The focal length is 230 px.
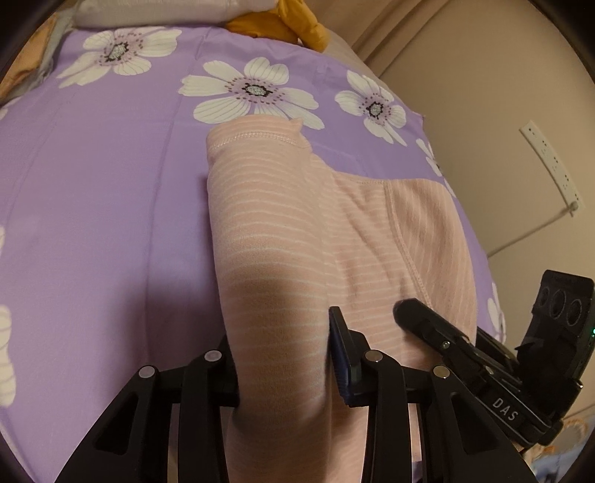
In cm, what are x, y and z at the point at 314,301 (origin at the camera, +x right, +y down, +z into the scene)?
(0.8, 1.9, 9.5)

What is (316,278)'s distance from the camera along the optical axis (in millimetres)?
101

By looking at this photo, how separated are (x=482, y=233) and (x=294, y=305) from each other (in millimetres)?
1024

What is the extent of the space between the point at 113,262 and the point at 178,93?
0.242 meters

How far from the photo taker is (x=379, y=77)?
1076 mm

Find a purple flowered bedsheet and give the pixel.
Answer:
[97,193]

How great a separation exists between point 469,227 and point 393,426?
2.013 ft

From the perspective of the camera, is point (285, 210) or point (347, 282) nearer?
point (285, 210)

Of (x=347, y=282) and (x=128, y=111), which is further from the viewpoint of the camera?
(x=128, y=111)

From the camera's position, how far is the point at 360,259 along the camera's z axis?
0.146 m

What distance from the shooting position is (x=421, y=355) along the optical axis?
0.122 meters

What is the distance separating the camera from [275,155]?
11.5 centimetres

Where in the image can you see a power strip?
[550, 164]

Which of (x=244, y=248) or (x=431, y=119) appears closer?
(x=244, y=248)

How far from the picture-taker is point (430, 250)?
0.465ft

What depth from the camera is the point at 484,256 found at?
0.460 meters

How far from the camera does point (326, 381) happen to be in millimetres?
85

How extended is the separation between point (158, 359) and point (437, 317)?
167 mm

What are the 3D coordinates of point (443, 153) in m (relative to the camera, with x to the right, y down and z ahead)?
(0.707, -0.490, 0.859)
